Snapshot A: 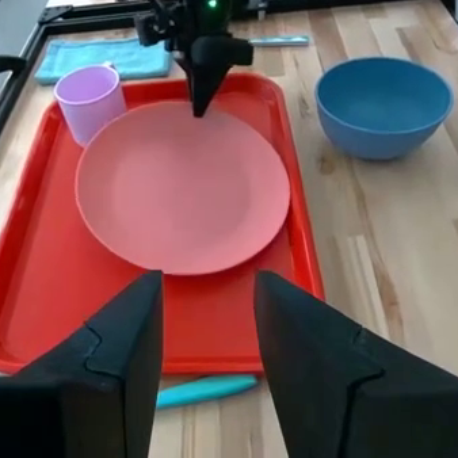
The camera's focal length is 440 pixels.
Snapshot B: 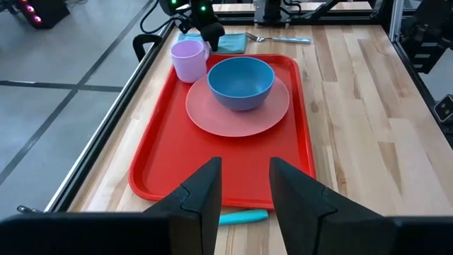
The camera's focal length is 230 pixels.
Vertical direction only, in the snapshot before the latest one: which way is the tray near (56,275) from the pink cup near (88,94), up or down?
Down.
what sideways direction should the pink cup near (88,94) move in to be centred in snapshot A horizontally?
Right.
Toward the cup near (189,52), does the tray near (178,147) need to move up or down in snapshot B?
Up.
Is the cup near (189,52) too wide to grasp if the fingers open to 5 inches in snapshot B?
Nope.
